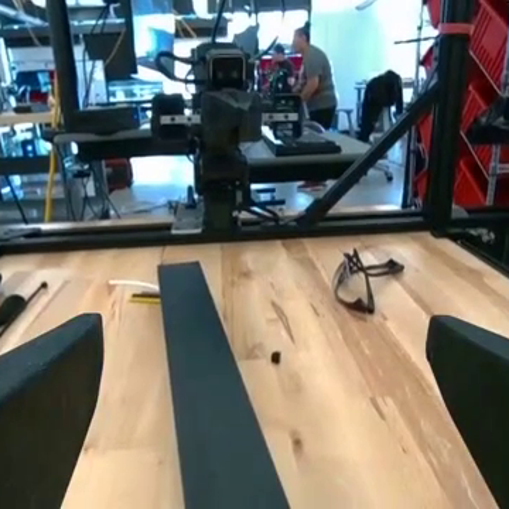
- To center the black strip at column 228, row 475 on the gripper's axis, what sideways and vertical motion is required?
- left: 1.4 centimetres, then down: 13.5 centimetres
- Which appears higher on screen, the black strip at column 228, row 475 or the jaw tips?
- the jaw tips
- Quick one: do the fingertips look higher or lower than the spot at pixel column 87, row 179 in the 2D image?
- lower
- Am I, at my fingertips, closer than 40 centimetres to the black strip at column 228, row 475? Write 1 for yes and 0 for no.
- 1
